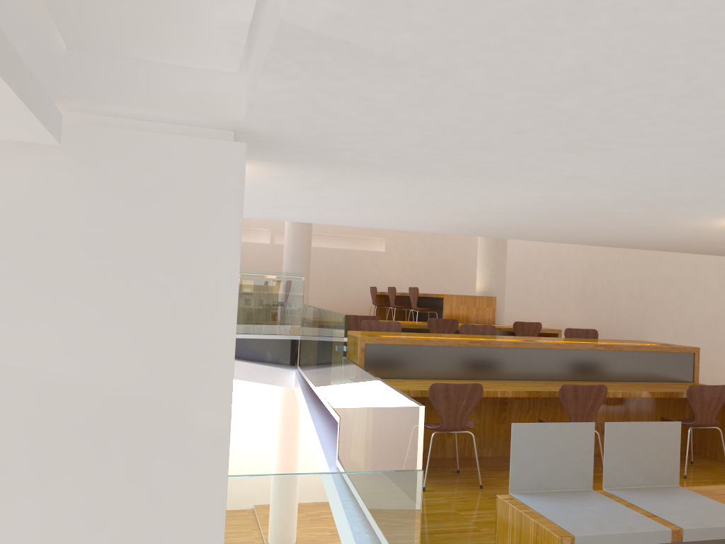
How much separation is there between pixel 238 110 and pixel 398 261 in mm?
10987

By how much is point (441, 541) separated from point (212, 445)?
2.42 meters

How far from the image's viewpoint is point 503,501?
289 cm

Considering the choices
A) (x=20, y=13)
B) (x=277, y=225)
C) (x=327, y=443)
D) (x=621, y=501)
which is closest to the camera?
(x=20, y=13)

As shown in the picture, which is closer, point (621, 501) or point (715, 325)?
point (621, 501)

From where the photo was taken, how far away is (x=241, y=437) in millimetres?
11199

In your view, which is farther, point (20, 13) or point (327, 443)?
point (327, 443)

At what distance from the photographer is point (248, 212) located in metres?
2.52

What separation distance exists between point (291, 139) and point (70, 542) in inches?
32.8

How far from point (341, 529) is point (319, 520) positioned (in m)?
0.10

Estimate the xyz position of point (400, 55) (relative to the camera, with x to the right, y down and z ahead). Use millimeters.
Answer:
(47, -271, 787)

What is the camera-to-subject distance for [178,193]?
114 cm

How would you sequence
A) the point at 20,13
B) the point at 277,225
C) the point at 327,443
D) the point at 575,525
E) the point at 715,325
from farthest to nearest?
the point at 277,225 > the point at 715,325 > the point at 327,443 > the point at 575,525 > the point at 20,13

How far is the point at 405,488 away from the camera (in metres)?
2.72

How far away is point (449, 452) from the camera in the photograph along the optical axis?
194 inches

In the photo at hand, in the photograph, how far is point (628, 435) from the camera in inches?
124

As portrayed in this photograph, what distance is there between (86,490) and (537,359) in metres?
4.55

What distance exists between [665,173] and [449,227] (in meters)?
1.33

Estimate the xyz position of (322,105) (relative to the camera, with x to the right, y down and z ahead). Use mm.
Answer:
(-65, -269, 1014)

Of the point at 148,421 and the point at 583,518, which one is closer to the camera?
the point at 148,421

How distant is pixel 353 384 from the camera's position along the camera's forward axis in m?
4.27

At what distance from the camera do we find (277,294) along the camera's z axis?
25.4ft

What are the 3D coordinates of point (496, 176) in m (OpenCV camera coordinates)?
(0.33, -0.23, 1.53)
